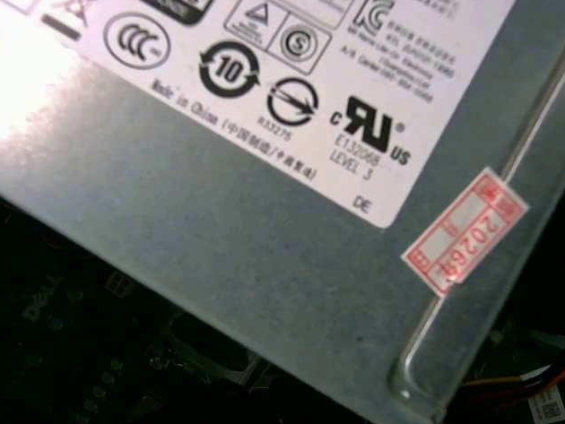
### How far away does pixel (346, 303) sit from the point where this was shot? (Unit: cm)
approx. 4.0cm

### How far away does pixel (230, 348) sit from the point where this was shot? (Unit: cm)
approx. 17.5cm

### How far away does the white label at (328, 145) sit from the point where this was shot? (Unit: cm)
approx. 4.1cm

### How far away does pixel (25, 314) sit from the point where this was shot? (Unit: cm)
approx. 17.5cm

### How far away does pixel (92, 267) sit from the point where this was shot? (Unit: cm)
approx. 17.8cm

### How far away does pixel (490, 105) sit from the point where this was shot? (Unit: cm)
approx. 4.2cm

